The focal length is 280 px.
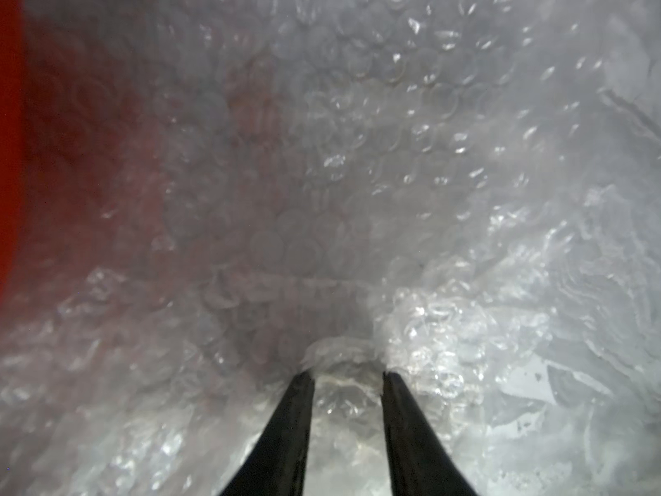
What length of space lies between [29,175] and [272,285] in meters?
0.068

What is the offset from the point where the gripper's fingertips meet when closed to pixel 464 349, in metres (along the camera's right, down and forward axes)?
(0.042, -0.012, 0.003)

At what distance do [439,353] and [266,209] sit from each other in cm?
7.6

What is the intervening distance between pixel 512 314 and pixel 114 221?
0.132 m

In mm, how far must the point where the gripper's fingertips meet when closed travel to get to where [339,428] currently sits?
14

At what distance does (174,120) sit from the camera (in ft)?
0.257

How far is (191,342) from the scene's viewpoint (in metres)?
0.090

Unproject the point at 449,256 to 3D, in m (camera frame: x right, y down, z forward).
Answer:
(0.041, 0.002, 0.093)

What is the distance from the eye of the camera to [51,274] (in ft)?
0.272

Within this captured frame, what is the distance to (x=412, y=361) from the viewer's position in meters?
0.099

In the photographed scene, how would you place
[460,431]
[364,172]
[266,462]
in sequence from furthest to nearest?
[460,431] > [364,172] > [266,462]

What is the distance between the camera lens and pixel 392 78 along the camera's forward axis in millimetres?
81

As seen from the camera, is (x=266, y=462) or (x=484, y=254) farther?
(x=484, y=254)

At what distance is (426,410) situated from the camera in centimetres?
10.3

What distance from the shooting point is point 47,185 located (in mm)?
79

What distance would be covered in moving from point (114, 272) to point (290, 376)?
6.0cm

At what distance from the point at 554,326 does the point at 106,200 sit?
0.508ft

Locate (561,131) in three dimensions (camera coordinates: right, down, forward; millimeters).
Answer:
(80, -37, 88)

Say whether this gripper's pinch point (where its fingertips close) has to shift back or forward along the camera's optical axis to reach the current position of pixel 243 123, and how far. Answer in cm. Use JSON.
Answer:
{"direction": "back", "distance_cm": 1.7}

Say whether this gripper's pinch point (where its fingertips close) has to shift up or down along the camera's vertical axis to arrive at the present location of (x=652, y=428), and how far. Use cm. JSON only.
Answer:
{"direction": "down", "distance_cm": 2.9}

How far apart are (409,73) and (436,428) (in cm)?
11.7

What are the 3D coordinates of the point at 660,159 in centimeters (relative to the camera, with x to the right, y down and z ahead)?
(12.4, -3.1, 9.4)

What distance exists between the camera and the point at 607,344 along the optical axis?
0.106 metres

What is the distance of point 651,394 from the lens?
0.113 m

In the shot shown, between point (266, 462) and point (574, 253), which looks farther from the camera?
point (574, 253)

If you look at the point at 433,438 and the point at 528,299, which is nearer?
the point at 433,438

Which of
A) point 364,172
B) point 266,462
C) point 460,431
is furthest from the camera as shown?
point 460,431
